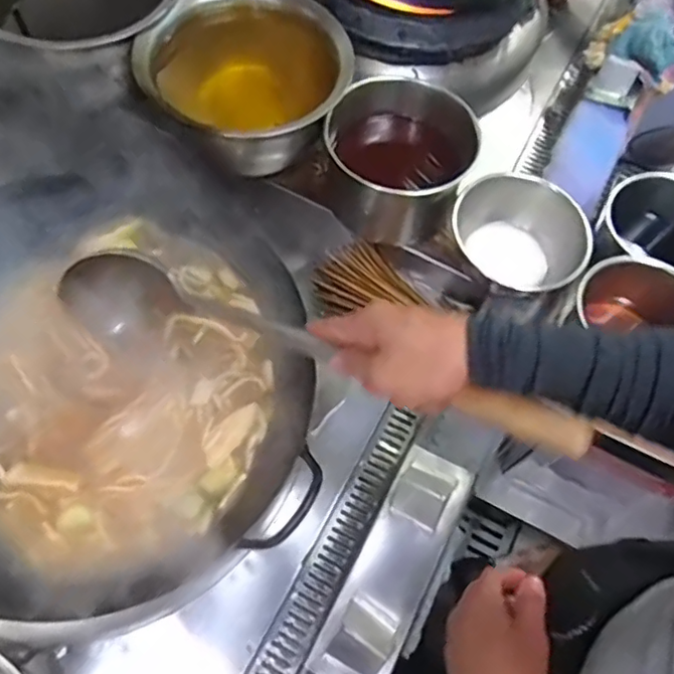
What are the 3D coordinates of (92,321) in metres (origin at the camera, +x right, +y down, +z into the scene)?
(-0.267, -0.017, 0.642)

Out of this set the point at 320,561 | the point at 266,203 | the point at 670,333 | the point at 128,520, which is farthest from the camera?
the point at 266,203

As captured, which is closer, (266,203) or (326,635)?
(326,635)

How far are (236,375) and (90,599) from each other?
0.250 metres

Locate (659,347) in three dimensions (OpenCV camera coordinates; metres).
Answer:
(0.216, 0.007, 0.395)

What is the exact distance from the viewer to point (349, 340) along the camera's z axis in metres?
0.469

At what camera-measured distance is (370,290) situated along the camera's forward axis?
30.64 inches

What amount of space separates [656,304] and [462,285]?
25.2cm

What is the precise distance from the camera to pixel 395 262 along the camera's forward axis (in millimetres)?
833

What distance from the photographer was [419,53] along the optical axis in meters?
0.889

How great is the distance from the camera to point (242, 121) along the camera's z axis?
0.800 metres

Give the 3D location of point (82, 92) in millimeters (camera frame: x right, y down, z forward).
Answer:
(-342, -330, 794)

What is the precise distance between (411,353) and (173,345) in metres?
0.343

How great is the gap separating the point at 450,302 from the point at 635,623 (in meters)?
0.472

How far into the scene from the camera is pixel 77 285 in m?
0.641

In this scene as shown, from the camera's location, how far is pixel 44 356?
0.639 m

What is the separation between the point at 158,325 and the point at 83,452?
15.9cm

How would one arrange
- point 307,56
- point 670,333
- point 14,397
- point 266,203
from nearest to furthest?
point 670,333
point 14,397
point 307,56
point 266,203

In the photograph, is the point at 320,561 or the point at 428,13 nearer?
the point at 320,561

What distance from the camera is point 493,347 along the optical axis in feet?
1.348

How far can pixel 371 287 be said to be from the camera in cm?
77.9

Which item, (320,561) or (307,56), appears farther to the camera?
(307,56)

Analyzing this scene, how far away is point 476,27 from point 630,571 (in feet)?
2.532
